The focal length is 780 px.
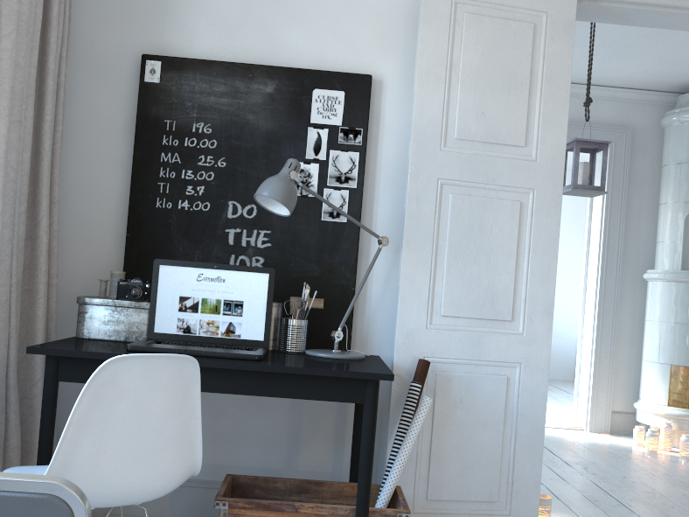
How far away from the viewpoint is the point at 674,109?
6.05 metres

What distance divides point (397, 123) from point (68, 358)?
63.9 inches

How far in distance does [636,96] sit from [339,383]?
4.83 m

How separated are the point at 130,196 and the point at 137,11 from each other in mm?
779

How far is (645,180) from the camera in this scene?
21.0 ft

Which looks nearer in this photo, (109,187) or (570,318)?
(109,187)

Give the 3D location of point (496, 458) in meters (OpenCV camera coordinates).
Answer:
(0.62, 0.82, 3.14)

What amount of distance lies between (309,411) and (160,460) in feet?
4.17

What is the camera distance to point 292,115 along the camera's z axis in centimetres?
321

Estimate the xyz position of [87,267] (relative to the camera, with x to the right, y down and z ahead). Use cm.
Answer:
(-106, 4, 322)

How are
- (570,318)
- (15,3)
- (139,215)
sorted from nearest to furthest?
(15,3) → (139,215) → (570,318)

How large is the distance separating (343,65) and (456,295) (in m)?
1.08

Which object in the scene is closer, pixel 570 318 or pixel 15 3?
pixel 15 3

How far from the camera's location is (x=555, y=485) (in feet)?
14.3

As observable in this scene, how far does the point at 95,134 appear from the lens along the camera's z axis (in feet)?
10.6

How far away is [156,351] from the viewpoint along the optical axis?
2.52 metres

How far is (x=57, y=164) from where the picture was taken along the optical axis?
10.1 ft

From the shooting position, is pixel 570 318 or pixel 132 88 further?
pixel 570 318

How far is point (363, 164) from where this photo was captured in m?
3.21

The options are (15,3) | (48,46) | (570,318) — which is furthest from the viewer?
(570,318)

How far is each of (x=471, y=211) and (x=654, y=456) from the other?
128 inches

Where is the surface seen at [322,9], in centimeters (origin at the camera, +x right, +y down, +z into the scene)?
(-9, -105, 328)

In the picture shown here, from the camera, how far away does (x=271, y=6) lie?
129 inches
